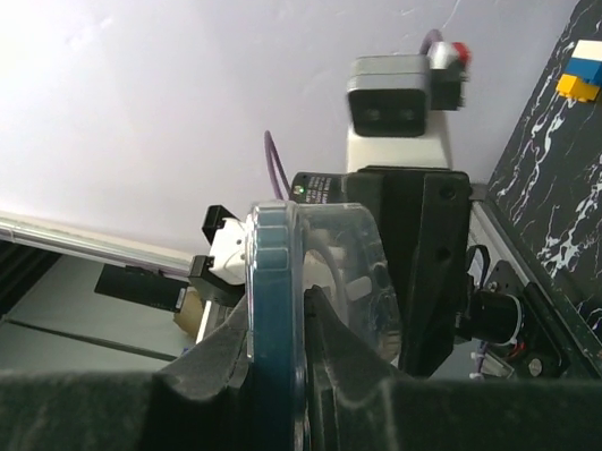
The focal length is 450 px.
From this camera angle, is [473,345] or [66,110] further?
[66,110]

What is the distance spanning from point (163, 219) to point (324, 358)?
83.9 centimetres

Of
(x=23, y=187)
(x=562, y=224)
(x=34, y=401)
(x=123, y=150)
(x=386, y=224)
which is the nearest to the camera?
(x=34, y=401)

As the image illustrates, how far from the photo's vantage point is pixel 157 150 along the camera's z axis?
31.70 inches

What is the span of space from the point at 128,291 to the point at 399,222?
2.969ft

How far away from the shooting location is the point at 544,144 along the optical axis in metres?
0.600

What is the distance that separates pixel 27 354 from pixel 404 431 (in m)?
3.640

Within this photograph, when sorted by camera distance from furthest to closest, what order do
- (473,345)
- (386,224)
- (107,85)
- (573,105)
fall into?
1. (107,85)
2. (473,345)
3. (573,105)
4. (386,224)

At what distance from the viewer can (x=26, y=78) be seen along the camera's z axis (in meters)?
0.758

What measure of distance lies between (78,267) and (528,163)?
3.800 metres

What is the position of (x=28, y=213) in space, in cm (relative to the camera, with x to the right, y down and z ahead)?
(-55.9, -2.5, 89.2)

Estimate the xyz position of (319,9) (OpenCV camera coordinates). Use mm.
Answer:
(27, -326, 678)

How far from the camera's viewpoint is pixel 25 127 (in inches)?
31.54

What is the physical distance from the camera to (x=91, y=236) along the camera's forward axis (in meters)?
0.895

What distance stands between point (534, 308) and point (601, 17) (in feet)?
1.185

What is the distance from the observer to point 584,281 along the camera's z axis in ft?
1.530

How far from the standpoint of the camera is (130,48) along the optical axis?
723mm

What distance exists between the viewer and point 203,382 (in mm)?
71

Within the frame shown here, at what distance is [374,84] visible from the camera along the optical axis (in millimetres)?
224

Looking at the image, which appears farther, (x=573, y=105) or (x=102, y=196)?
(x=102, y=196)

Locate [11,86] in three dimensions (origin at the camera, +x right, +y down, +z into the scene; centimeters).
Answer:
(-50.9, -24.5, 76.7)

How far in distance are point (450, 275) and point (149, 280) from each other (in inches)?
34.97
